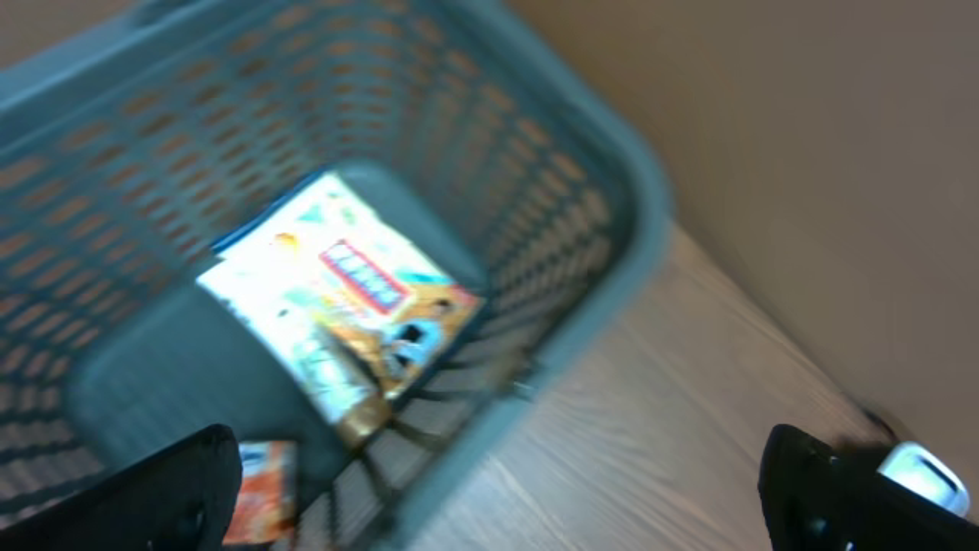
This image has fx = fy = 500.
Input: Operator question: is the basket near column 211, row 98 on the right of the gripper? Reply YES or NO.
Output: NO
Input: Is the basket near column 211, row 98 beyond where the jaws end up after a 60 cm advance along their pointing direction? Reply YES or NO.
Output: NO
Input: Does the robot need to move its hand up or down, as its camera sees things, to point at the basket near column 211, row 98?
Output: up
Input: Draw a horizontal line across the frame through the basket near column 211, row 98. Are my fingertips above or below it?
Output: below
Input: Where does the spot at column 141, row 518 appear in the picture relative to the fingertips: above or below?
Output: below
